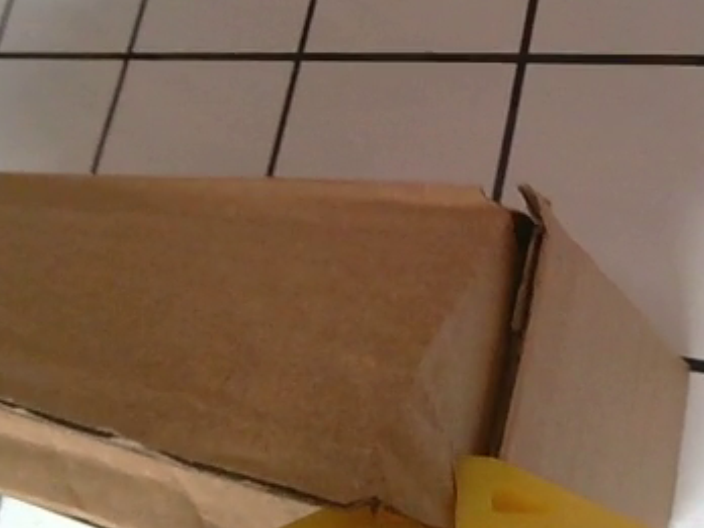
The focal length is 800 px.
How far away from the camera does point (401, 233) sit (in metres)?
0.098

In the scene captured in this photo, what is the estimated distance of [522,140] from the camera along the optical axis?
277 millimetres

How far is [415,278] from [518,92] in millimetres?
206

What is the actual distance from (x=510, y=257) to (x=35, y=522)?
1.018 ft

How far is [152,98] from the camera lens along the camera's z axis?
0.372 m

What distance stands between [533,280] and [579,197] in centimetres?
17.3

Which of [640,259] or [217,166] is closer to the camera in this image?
[640,259]

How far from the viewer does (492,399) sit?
0.313 feet

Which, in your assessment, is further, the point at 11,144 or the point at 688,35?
the point at 11,144

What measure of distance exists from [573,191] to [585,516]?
20.5cm

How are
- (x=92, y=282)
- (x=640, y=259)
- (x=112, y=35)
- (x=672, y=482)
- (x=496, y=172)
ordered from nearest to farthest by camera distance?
(x=92, y=282)
(x=672, y=482)
(x=640, y=259)
(x=496, y=172)
(x=112, y=35)

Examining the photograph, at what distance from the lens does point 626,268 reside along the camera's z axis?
25.0 cm

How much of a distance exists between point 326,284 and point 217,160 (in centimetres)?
25.8

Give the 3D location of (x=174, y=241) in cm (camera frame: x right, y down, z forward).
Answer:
(-2.4, -0.3, 11.1)

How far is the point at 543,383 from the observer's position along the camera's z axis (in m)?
0.104

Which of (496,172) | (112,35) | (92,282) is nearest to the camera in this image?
(92,282)

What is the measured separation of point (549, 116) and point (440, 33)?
6.0 cm

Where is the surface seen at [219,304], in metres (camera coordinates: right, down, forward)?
(-0.016, 0.005, 0.101)

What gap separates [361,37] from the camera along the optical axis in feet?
1.057

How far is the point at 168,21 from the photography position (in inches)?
14.94

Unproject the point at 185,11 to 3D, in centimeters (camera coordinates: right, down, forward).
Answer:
(-7.7, -11.8, 37.6)

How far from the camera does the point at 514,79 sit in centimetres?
28.4

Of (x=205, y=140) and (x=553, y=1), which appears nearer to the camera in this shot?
(x=553, y=1)
